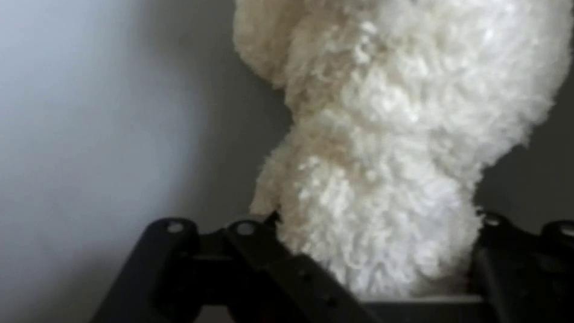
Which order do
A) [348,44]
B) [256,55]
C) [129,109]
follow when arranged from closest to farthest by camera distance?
[348,44] → [256,55] → [129,109]

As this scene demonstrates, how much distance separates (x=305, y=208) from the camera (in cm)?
11.5

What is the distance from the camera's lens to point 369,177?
0.110m

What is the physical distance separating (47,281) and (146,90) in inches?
3.47

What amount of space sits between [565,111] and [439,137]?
0.091 m

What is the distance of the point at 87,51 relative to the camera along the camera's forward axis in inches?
6.19

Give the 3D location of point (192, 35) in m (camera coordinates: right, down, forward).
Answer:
(-0.034, -0.046, 0.159)

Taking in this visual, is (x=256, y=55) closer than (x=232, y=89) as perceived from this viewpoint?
Yes

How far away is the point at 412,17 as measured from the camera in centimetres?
10.1

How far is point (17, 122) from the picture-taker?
0.161 meters

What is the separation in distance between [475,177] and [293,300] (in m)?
0.060

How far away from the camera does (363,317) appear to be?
80 mm

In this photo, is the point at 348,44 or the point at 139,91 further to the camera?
the point at 139,91

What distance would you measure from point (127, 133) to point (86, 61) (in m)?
0.029

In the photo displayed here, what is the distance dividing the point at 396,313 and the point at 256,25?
0.091 meters

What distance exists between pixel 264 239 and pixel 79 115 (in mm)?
93

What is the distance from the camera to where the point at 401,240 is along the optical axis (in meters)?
0.111

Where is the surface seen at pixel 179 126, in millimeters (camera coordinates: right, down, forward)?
(-41, -13, 166)

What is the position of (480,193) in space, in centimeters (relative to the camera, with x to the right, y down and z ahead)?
(7.5, 1.2, 17.3)

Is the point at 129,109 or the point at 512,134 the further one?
the point at 129,109

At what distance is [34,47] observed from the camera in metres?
0.155

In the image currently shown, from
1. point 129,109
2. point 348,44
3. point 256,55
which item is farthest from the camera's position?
point 129,109

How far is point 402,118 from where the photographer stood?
105mm
